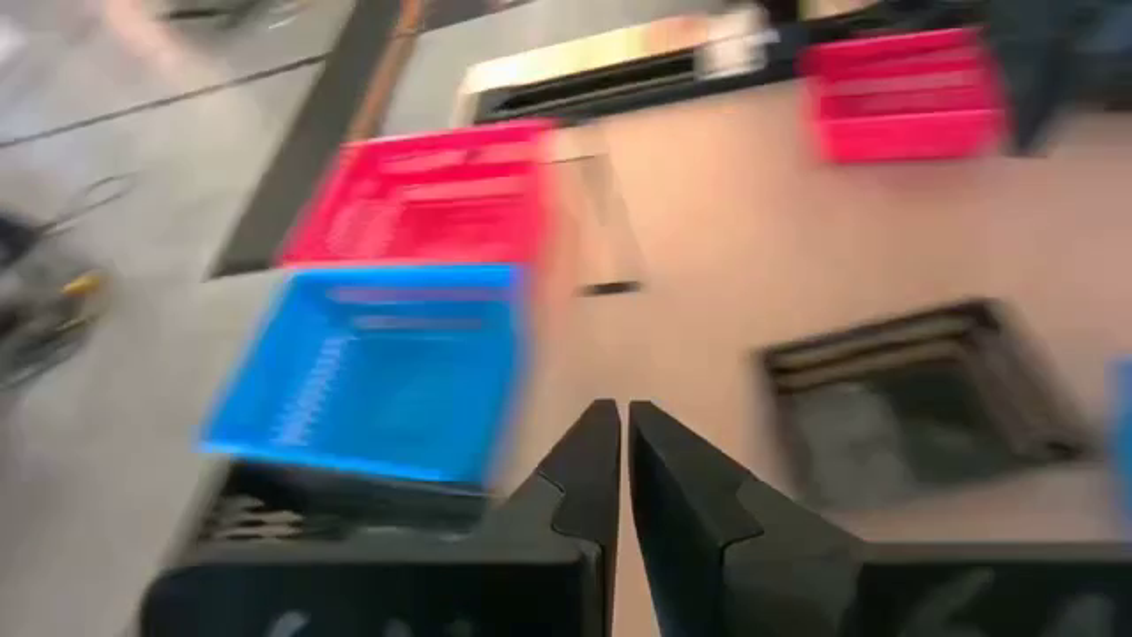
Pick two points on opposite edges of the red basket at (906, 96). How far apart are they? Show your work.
Actual size ≈ 11.1 cm
Edge pixels: (897, 37), (910, 158)
Size in pixels = √((910 − 897)² + (158 − 37)²) = 122 px
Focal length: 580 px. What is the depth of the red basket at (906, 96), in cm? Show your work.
Distance from the camera = focal length × actual size / size in pixels = 580 × 11.1 / 122 = 52.8 cm
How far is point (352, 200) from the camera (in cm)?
40.9
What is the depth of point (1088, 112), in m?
0.47
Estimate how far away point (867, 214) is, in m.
0.49
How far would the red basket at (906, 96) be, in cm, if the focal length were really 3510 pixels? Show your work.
Distance from the camera = focal length × actual size / size in pixels = 3510 × 11.1 / 122 = 319.4 cm
